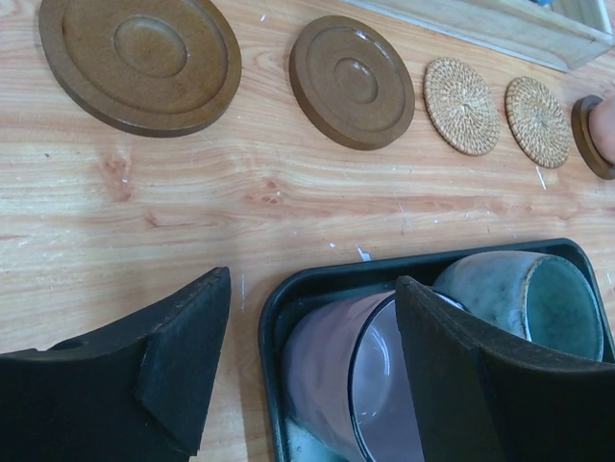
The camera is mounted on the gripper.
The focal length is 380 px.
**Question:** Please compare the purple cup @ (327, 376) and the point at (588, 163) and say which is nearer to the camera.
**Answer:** the purple cup @ (327, 376)

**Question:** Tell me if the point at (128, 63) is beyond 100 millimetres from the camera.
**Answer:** yes

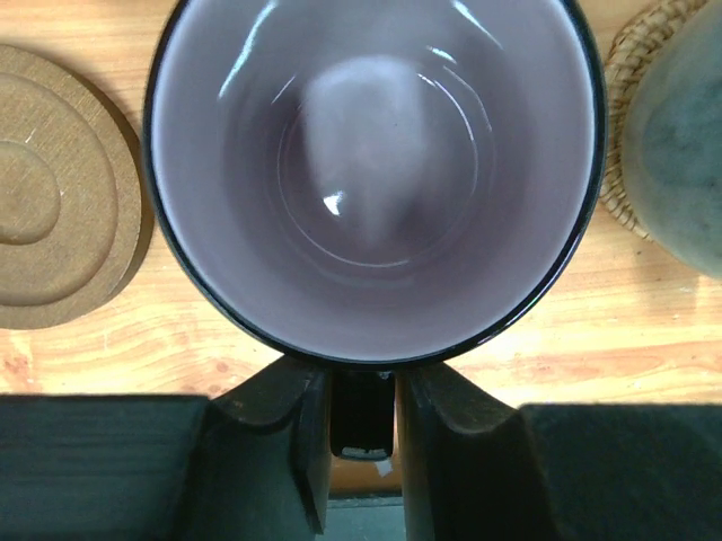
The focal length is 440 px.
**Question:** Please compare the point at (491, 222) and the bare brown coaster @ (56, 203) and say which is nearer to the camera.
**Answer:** the point at (491, 222)

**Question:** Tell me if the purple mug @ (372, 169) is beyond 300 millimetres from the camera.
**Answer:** no

